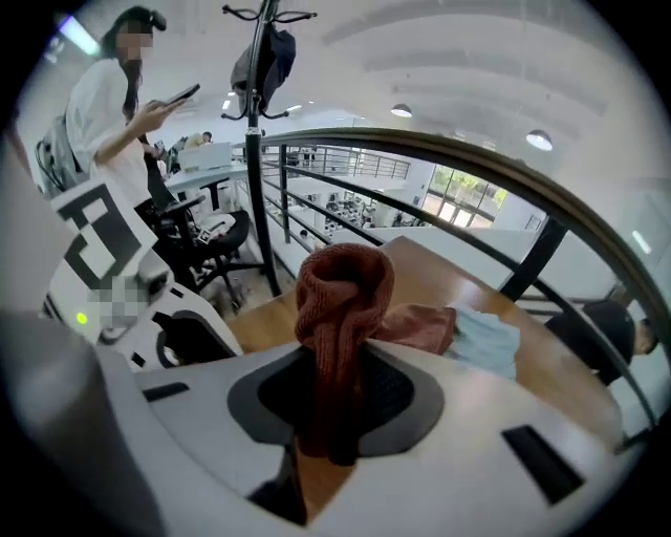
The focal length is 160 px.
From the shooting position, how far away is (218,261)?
1008 millimetres

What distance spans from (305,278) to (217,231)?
1044 millimetres

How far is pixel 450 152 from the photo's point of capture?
0.315 meters

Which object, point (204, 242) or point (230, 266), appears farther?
point (230, 266)

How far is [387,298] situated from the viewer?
0.316ft

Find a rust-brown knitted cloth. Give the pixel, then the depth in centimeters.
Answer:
[341,305], 9.2 centimeters

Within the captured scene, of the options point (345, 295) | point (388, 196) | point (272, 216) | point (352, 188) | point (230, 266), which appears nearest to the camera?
point (345, 295)

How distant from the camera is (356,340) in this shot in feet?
0.293

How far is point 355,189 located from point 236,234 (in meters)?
0.758

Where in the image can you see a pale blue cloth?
(483, 341)

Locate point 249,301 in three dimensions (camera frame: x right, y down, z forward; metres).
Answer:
(-0.664, 0.281, 1.069)

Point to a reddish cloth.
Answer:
(421, 327)

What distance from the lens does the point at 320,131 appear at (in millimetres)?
620

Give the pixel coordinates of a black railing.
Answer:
[504,177]

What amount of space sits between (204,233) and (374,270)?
1.017m

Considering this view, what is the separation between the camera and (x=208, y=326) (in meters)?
0.122

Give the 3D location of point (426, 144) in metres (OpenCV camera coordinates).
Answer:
(0.245, -0.335, 0.349)

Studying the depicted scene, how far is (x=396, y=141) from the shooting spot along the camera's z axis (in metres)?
0.406

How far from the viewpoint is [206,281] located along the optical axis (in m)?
0.963

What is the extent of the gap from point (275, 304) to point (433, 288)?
10.98 inches

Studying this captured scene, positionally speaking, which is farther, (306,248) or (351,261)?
(306,248)
